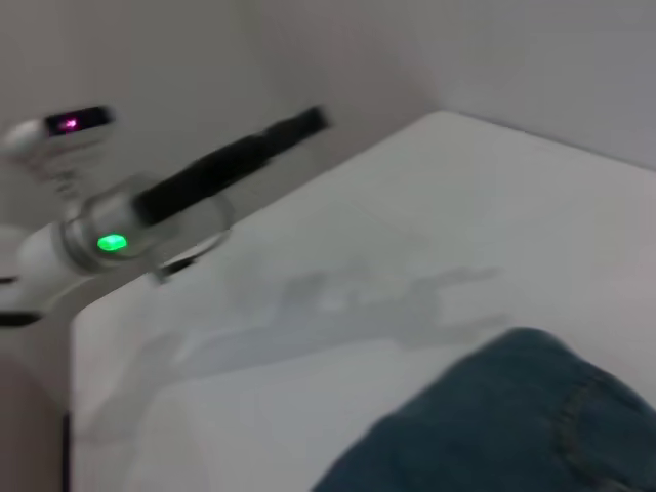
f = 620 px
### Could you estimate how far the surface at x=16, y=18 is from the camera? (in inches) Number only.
33.0

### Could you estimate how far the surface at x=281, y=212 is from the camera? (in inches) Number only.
32.9

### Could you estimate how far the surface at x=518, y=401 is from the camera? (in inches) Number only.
15.8

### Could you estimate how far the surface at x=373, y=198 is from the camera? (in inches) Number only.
29.7

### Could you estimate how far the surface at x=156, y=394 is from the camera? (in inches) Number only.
23.7

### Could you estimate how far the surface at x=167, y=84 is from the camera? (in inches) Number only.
38.3

